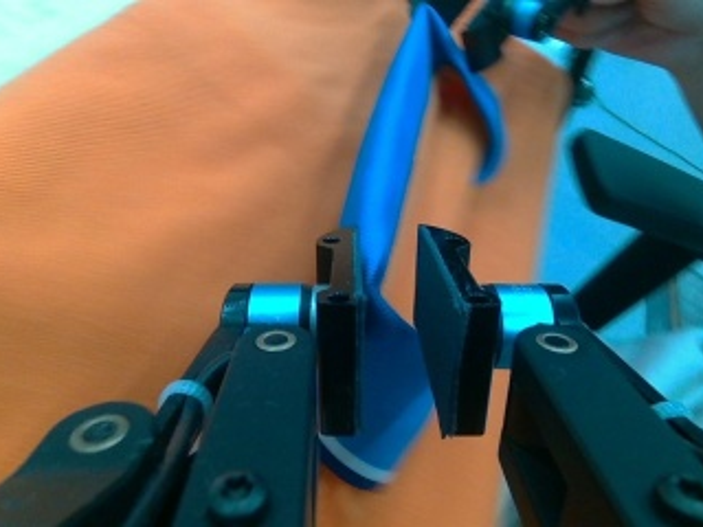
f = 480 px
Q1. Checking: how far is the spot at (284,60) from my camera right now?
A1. 21.9 centimetres

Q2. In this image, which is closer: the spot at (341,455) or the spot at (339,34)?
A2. The spot at (341,455)

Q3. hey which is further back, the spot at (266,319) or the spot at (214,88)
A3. The spot at (214,88)

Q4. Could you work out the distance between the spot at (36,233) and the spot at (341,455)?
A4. 10.6 centimetres

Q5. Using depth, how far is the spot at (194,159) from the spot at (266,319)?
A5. 10.4 centimetres

